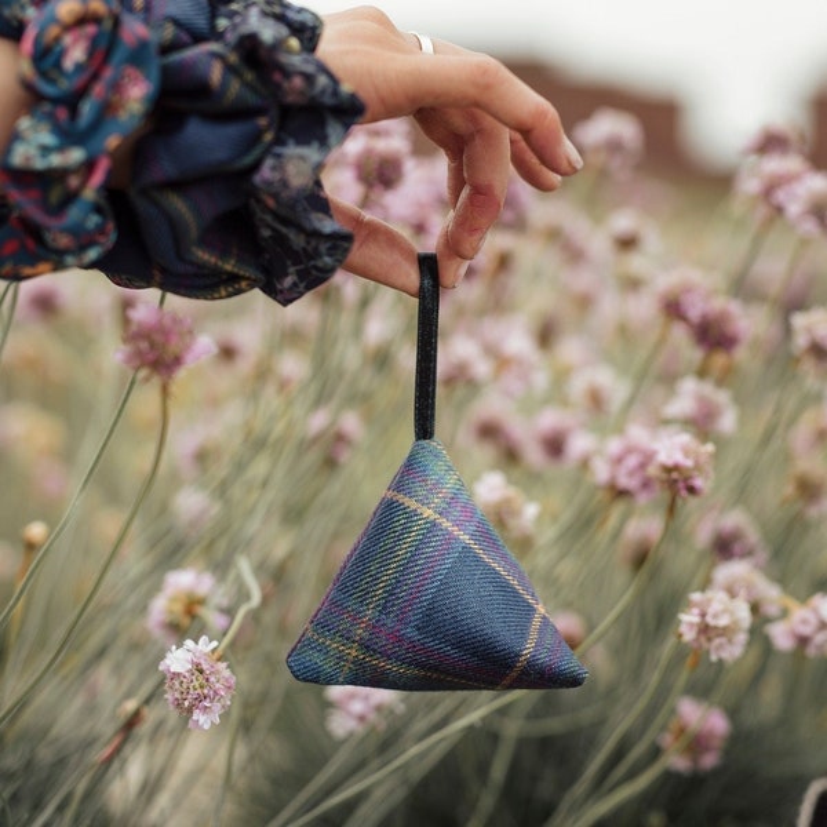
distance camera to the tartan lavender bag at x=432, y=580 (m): 0.67
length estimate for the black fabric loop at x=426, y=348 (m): 0.08
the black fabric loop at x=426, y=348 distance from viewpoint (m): 0.71
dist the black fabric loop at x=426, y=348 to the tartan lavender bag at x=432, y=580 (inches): 4
